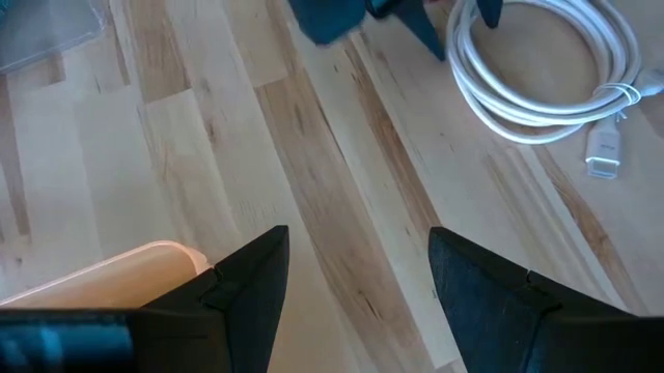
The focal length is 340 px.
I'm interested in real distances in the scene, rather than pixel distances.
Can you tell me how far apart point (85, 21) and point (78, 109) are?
85 millimetres

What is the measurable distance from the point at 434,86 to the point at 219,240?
0.661ft

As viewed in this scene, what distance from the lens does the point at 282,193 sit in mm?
243

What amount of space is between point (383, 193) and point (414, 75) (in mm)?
103

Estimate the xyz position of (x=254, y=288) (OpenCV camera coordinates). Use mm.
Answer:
(-17, 21, 71)

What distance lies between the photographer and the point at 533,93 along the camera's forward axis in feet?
0.873

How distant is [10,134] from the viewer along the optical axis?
0.255m

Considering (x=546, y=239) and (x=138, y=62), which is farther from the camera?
(x=138, y=62)

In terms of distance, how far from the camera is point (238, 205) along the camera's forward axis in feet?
0.790

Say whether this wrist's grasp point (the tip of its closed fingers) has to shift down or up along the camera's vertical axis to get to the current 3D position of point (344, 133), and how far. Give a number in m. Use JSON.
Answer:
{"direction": "up", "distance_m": 0.063}

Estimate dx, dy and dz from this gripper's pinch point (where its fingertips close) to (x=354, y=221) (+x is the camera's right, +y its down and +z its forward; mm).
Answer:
(4, 3, 129)

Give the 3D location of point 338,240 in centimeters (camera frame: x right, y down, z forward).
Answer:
(0.3, 3.5, 23.5)

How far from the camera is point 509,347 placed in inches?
2.65

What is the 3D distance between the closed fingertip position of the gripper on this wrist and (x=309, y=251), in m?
0.128

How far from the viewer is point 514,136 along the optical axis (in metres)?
0.251

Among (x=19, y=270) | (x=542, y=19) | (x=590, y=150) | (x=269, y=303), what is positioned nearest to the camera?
(x=269, y=303)

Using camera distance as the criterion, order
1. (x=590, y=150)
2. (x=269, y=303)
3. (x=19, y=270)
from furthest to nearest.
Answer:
(x=590, y=150), (x=19, y=270), (x=269, y=303)

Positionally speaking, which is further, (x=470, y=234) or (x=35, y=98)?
(x=35, y=98)

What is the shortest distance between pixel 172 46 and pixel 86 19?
0.271 feet

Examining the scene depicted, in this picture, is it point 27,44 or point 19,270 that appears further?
point 27,44

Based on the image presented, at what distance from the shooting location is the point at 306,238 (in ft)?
0.770

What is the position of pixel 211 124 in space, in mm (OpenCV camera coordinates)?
(-95, -50, 258)

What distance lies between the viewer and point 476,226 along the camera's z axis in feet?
0.780

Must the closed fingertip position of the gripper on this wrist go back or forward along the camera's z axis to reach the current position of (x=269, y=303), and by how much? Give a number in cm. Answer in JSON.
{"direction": "back", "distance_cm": 2.8}

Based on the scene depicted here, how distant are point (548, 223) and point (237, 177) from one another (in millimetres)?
227

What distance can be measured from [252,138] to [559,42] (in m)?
0.266

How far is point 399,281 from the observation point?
0.228 meters
